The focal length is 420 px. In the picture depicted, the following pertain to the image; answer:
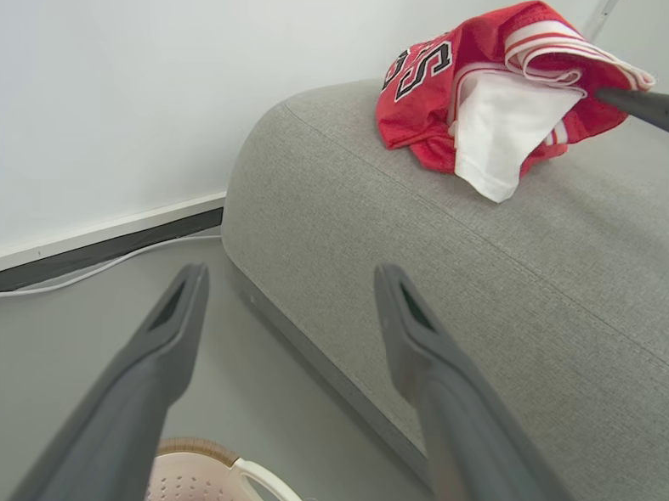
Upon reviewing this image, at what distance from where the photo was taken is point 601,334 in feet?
1.00

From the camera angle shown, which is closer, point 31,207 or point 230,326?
point 31,207

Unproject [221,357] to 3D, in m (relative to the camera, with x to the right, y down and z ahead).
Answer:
(-0.143, 0.137, 0.510)

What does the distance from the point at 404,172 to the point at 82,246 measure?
0.43m

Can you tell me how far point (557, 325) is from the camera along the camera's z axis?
313 millimetres

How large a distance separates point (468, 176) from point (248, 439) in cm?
34.7

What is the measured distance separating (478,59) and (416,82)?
0.05 metres

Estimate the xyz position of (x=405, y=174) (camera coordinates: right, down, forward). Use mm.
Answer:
(62, -67, 377)

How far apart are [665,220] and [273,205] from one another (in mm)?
359

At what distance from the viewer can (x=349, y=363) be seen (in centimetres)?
42.8

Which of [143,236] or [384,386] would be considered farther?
[143,236]

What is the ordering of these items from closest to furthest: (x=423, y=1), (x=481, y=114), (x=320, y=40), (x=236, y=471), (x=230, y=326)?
(x=236, y=471)
(x=481, y=114)
(x=230, y=326)
(x=320, y=40)
(x=423, y=1)

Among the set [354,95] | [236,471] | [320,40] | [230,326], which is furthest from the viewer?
[320,40]

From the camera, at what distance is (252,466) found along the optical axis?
11.68 inches

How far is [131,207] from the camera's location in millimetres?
558

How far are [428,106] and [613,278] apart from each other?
19.0 centimetres

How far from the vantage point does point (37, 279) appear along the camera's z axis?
0.48m

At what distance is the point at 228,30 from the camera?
51.0 cm

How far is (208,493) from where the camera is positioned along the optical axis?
0.31 m

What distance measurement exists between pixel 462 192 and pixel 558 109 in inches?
3.53

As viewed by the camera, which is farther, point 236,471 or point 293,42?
point 293,42

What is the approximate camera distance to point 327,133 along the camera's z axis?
412mm

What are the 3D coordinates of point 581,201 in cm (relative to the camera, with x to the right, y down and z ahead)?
(20.9, -4.2, 38.0)
